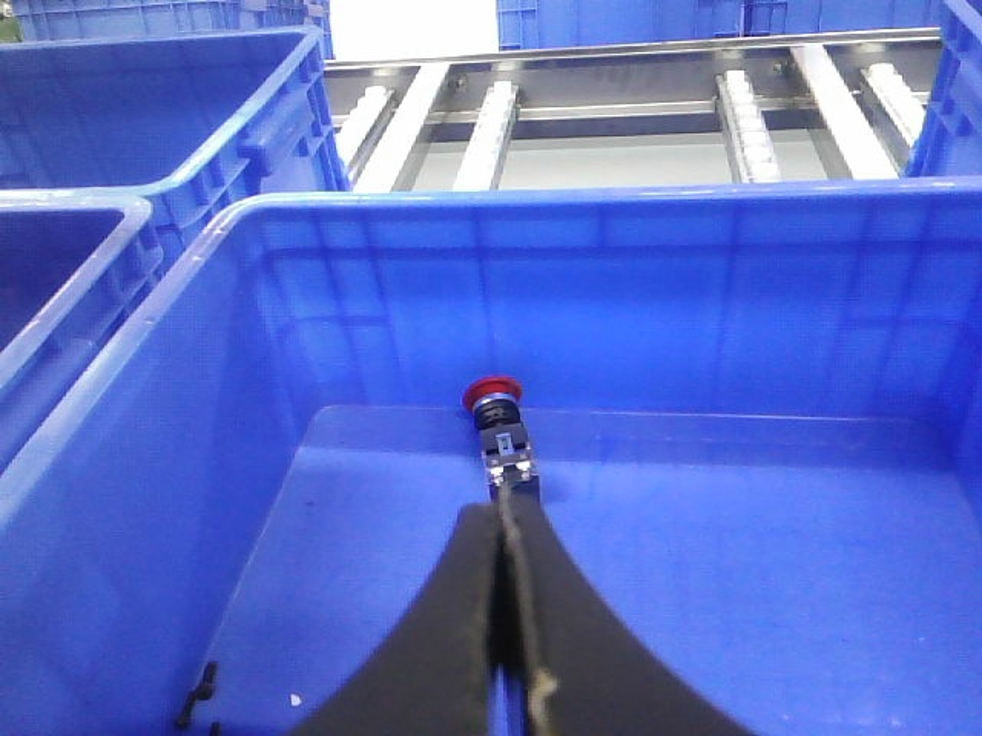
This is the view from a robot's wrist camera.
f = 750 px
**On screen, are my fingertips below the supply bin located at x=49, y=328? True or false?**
True.

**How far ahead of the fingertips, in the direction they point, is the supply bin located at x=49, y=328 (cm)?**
Approximately 23.9 centimetres.

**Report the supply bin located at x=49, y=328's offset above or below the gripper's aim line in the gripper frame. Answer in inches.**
You'd move 1.8 inches down.

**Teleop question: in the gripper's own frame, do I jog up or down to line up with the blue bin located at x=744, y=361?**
Go down.

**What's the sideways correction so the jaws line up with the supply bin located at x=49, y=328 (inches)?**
About 8.3 inches to the left, I think.

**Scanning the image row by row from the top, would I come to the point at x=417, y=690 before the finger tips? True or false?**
False.

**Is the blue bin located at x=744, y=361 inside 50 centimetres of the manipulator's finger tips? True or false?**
true

